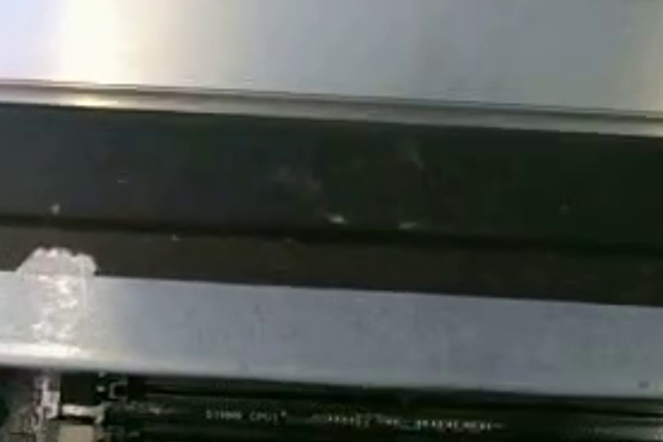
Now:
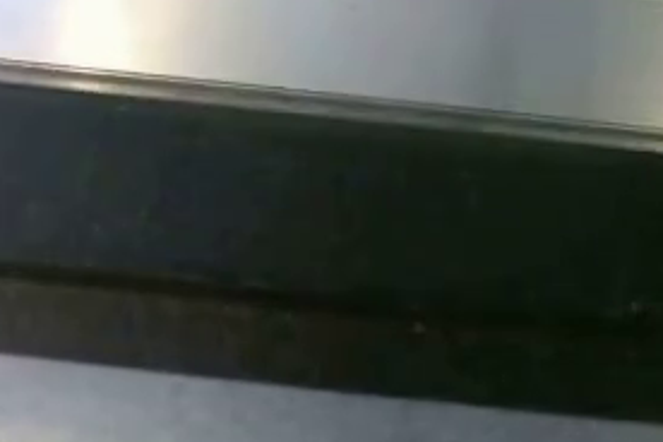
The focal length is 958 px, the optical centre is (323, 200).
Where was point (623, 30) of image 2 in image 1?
out of view
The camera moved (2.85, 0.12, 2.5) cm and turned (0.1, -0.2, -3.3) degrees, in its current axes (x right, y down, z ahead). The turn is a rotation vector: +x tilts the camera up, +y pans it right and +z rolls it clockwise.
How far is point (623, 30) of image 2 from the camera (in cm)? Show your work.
In image 1: out of view, so can't triangulate
Depth by eye: about 22.4 cm
